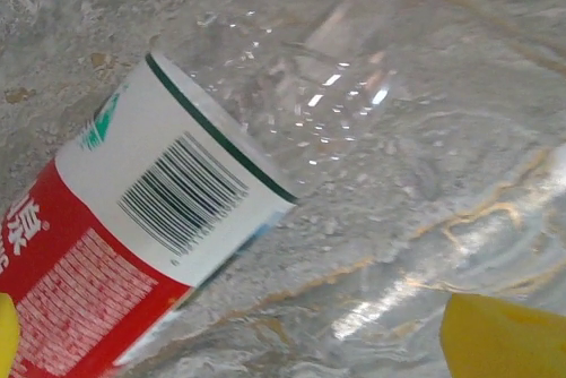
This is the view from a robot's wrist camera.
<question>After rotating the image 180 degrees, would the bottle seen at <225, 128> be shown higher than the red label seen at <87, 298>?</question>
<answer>no</answer>
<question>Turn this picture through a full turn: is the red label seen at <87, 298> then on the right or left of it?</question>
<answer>left</answer>
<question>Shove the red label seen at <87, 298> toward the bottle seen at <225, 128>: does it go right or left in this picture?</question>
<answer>right</answer>
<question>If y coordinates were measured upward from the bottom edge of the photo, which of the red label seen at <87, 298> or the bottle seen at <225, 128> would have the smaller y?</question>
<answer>the red label</answer>
